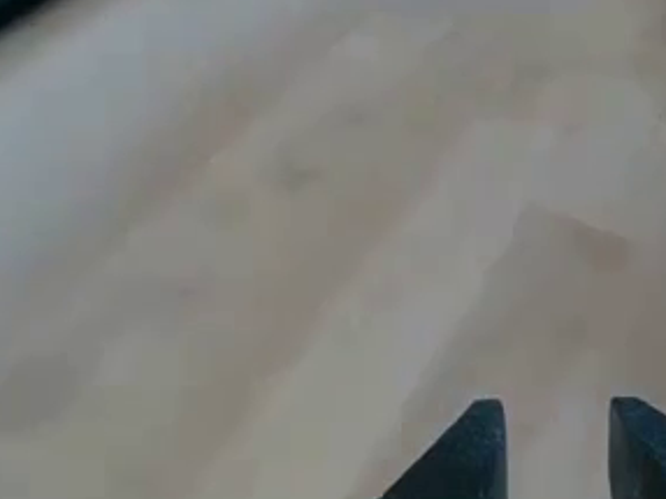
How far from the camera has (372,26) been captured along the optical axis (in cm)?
43.1

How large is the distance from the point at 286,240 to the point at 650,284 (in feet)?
0.497

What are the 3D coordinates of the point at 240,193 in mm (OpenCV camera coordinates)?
(-39, -24, 347)

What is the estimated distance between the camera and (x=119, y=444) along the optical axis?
267 mm

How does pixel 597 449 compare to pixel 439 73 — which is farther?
pixel 439 73

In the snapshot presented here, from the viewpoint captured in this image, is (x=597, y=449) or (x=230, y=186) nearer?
(x=597, y=449)

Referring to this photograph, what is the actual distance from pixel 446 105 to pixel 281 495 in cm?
21.3

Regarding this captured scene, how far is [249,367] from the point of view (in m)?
0.282

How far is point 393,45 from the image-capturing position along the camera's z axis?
1.369 feet

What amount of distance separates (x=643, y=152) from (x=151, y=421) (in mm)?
244

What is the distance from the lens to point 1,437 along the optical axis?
0.901ft

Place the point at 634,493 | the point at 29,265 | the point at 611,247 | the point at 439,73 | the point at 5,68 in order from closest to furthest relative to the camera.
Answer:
1. the point at 634,493
2. the point at 611,247
3. the point at 29,265
4. the point at 439,73
5. the point at 5,68

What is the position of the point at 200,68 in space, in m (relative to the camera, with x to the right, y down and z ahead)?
(-0.066, -0.093, 0.414)

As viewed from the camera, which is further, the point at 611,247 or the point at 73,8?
the point at 73,8

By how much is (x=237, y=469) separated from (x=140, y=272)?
10.1cm

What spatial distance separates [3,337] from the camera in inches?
11.98

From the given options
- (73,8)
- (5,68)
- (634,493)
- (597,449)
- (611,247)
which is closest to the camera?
(634,493)

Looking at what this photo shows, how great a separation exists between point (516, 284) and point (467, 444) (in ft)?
0.710

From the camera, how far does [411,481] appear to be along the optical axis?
0.077 m

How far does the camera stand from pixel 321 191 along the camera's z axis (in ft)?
1.123

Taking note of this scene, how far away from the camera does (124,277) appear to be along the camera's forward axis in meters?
0.319

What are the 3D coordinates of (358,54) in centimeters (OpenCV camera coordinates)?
(1.5, -10.4, 41.3)

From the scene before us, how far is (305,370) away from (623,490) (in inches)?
7.64
